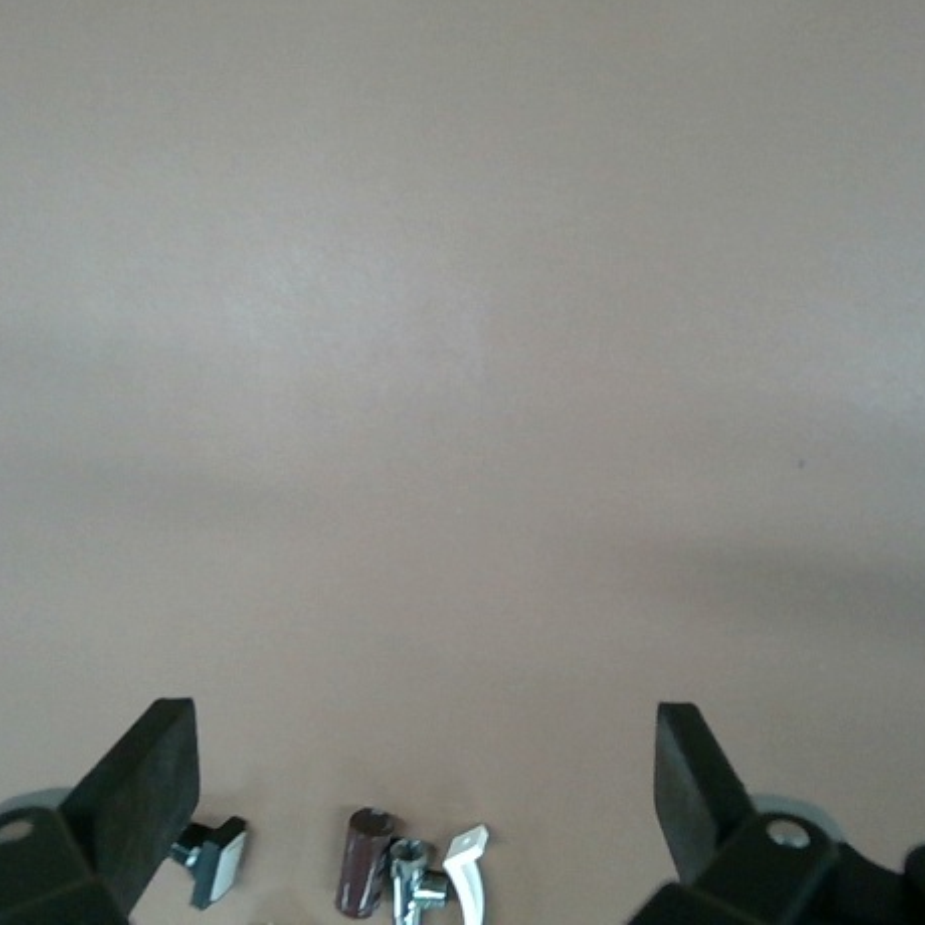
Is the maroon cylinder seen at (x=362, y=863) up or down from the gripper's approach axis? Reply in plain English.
In the gripper frame, pointing straight at the maroon cylinder seen at (x=362, y=863) requires the gripper to move down.
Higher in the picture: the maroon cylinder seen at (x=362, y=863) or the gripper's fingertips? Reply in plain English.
In the picture, the gripper's fingertips appear higher than the maroon cylinder seen at (x=362, y=863).
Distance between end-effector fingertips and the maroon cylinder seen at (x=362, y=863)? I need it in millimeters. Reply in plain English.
The separation between the fingertips and the maroon cylinder seen at (x=362, y=863) measures 397 mm.
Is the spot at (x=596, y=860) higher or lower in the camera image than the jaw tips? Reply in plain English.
In the camera image, the spot at (x=596, y=860) appears lower than the jaw tips.
